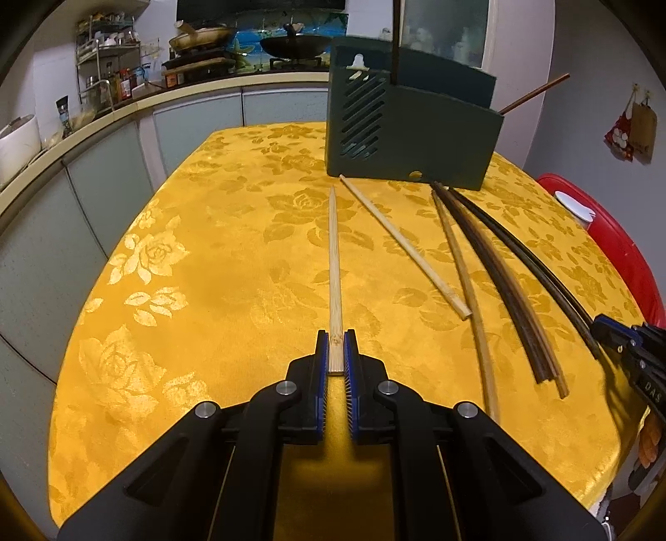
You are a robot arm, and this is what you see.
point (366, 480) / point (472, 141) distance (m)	0.332
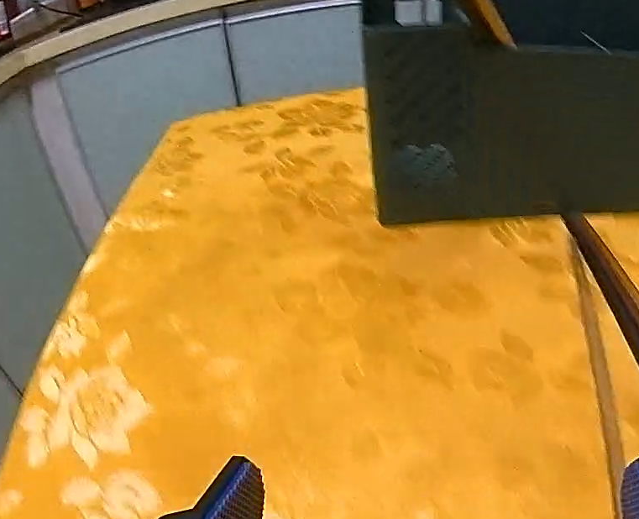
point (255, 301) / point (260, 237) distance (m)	0.065
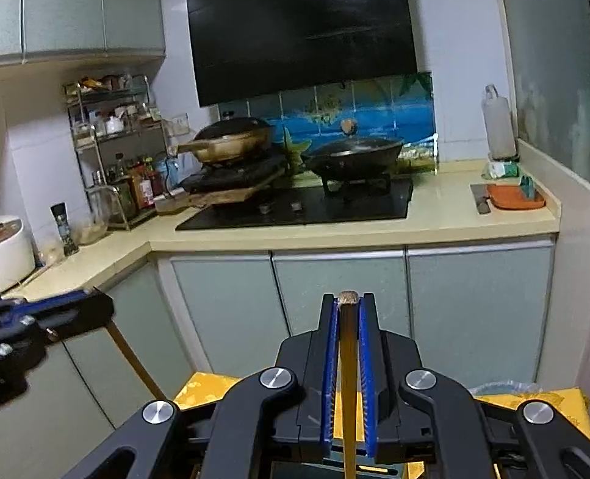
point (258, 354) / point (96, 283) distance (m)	0.572
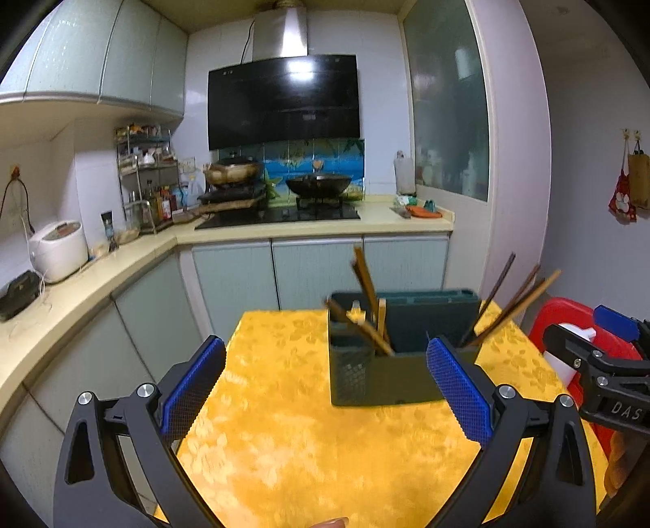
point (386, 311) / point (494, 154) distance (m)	0.686
